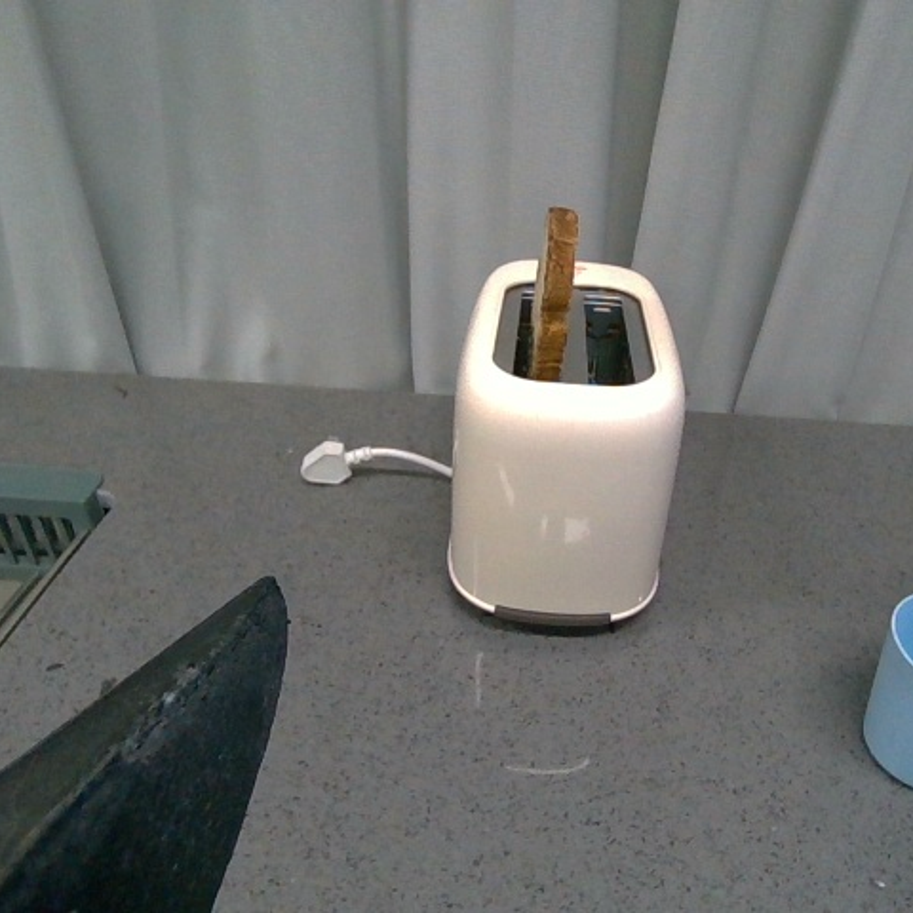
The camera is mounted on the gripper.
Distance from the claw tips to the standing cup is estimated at 33.7 centimetres.
